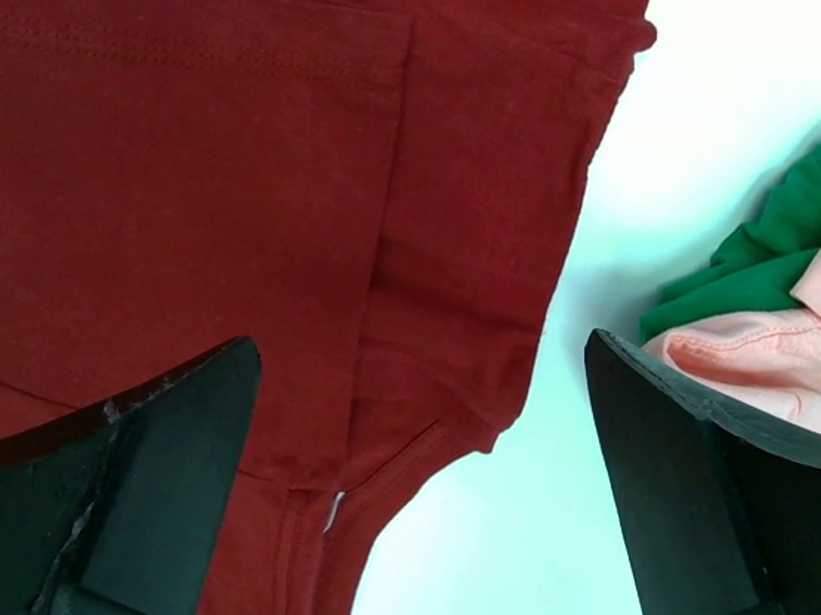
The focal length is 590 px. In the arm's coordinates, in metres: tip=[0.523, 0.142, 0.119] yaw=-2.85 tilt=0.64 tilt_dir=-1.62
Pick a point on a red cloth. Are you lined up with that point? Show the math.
Red cloth: pixel (309, 132)
Going straight down, the gripper lands at: (378, 263)
Offset right in the image ≈ -0.023 m
Offset up in the image ≈ 0.050 m
Image right, in the arm's axes = (cos(yaw), sin(yaw)) = (cos(-2.85), sin(-2.85)) = (-0.958, -0.287)
Image up, in the arm's axes = (-sin(yaw), cos(yaw)) = (0.287, -0.958)
Move = offset right × image right + offset up × image up = -0.023 × (-0.958, -0.287) + 0.050 × (0.287, -0.958) = (0.036, -0.041) m
Target = tip + move = (0.523, 0.142) + (0.036, -0.041) = (0.559, 0.101) m
Length of the move = √(0.036² + (-0.041)²) = 0.055 m
Lined up (within 0.02 m)? 0.055 ≥ 0.02, so no
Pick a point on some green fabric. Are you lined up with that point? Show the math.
Green fabric: pixel (759, 263)
Going straight down, the gripper lands at: (378, 263)
Offset right in the image ≈ 0.159 m
Offset up in the image ≈ -0.008 m
Image right, in the arm's axes = (cos(yaw), sin(yaw)) = (cos(-2.85), sin(-2.85)) = (-0.958, -0.287)
Image up, in the arm's axes = (-sin(yaw), cos(yaw)) = (0.287, -0.958)
Move = offset right × image right + offset up × image up = 0.159 × (-0.958, -0.287) + (-0.008) × (0.287, -0.958) = (-0.155, -0.038) m
Target = tip + move = (0.523, 0.142) + (-0.155, -0.038) = (0.368, 0.104) m
Length of the move = √((-0.155)² + (-0.038)²) = 0.160 m
Lined up (within 0.02 m)? 0.160 ≥ 0.02, so no
